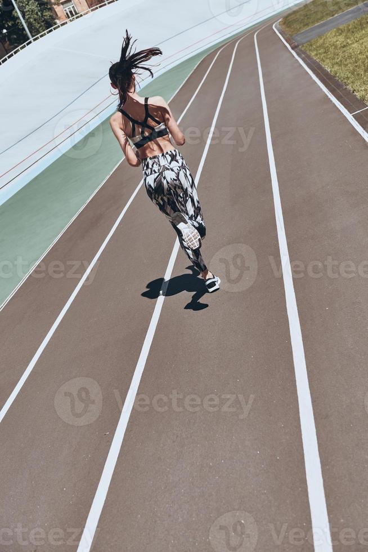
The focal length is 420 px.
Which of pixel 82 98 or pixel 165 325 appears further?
pixel 82 98

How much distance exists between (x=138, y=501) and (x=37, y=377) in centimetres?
293

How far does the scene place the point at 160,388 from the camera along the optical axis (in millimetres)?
4707

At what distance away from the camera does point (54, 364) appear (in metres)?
6.07

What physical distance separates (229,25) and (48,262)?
4233 centimetres

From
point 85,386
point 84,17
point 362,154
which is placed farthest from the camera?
point 84,17

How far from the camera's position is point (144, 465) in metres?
3.94

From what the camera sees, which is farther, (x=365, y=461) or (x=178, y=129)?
(x=178, y=129)

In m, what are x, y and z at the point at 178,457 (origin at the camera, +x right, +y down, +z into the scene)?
(-0.05, 1.67, 3.86)

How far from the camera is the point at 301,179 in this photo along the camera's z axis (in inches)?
303

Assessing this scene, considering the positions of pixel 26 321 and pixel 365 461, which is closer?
pixel 365 461

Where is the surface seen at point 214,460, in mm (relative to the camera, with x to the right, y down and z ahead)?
(271, 1627, 3688)

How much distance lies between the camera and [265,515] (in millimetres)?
3133

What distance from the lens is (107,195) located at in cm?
1188

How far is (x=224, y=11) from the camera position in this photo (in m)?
45.8

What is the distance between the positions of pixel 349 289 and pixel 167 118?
286 centimetres

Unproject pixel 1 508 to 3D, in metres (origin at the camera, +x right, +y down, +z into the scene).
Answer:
(-1.82, 2.33, 4.18)

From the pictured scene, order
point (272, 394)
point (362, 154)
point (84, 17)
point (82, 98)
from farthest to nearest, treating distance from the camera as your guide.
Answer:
point (84, 17) → point (82, 98) → point (362, 154) → point (272, 394)

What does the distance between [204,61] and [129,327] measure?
27.3 m

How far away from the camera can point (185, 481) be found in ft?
11.9

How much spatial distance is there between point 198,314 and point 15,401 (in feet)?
9.05

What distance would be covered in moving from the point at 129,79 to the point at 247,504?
414 centimetres

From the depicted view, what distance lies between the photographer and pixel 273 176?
8.38 m
